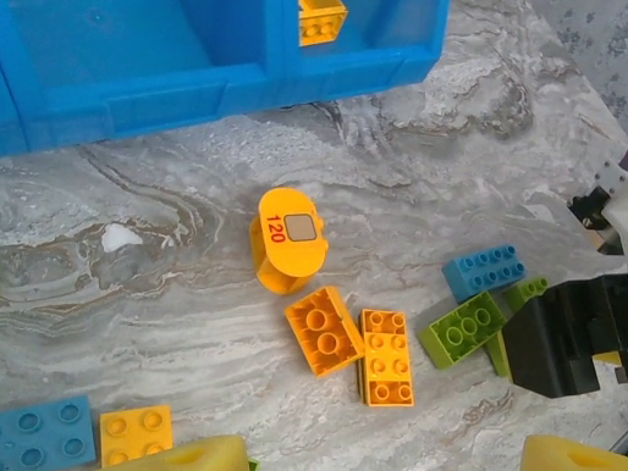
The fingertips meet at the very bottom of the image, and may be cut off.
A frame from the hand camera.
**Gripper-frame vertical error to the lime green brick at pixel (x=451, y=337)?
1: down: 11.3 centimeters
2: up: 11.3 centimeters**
1

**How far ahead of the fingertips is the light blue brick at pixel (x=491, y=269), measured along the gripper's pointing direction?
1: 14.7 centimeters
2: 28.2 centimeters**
2

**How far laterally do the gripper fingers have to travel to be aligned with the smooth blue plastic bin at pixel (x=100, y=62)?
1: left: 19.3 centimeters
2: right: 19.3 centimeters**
1

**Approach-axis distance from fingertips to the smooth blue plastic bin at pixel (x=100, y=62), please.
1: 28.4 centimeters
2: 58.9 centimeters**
1

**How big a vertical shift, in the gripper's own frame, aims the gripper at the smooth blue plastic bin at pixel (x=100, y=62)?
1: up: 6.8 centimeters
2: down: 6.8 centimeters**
1

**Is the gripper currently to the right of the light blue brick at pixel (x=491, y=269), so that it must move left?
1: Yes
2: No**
2

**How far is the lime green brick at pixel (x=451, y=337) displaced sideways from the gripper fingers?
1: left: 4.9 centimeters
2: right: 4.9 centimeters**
2

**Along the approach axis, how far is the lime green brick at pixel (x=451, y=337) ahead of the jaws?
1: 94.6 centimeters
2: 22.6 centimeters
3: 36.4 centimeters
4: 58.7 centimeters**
2

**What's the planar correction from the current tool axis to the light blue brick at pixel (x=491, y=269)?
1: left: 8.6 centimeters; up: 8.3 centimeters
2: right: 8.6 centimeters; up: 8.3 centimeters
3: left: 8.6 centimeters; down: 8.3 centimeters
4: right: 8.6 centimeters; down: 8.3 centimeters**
4

